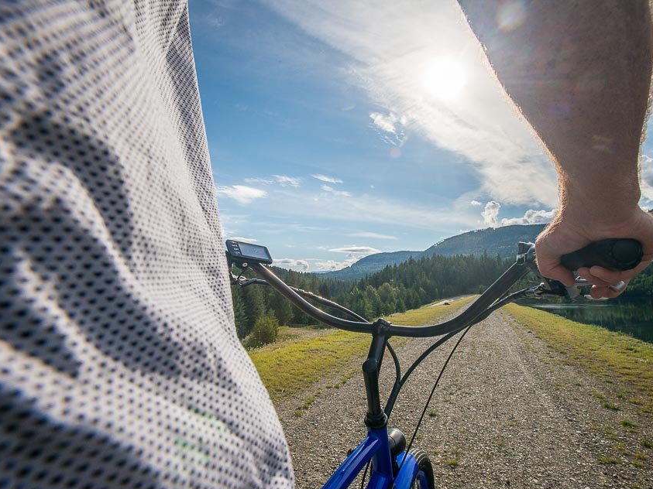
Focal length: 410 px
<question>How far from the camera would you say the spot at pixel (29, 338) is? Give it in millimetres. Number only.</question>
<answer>307</answer>
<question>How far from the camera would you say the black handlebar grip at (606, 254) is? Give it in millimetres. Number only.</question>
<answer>452</answer>
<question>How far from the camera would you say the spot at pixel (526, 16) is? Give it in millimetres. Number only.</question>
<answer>400</answer>
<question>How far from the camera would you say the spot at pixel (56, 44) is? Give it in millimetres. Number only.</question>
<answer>320</answer>
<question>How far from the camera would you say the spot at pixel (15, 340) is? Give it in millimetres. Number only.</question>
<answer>305</answer>
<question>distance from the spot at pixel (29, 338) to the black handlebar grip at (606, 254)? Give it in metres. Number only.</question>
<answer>0.559</answer>
